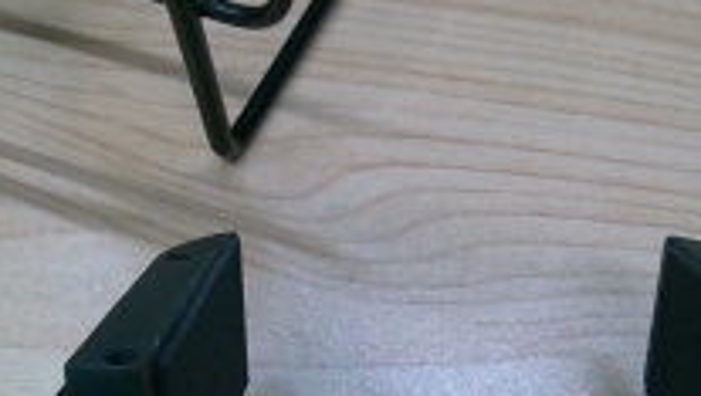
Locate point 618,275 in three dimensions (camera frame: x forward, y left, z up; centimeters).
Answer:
(11.9, -4.4, -1.3)

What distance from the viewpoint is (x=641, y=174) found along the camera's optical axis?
0.427 ft

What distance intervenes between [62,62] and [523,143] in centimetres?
9.3

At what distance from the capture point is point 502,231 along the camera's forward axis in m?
0.124

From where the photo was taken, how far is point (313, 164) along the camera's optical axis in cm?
13.5

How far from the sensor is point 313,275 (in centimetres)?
12.1

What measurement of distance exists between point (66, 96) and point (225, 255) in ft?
0.245

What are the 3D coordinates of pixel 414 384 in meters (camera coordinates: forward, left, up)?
(0.109, -0.010, -0.028)

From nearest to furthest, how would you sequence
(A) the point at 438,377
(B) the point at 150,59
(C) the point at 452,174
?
(A) the point at 438,377 → (C) the point at 452,174 → (B) the point at 150,59

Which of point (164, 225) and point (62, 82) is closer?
point (164, 225)

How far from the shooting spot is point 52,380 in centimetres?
11.3

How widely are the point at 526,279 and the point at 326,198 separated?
0.122 feet

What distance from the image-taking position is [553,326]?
114 mm

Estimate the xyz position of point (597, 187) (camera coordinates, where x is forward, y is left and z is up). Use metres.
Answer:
(0.129, -0.044, 0.002)

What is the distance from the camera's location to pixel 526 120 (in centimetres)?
13.9

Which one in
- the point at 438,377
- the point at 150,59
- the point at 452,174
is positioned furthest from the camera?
the point at 150,59

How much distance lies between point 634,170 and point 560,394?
4.6 cm

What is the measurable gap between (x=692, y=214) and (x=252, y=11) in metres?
0.080

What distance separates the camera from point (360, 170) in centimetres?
13.3

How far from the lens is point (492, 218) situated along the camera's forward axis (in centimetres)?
12.6

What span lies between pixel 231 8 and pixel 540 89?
2.53 inches

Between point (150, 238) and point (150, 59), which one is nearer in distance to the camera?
point (150, 238)
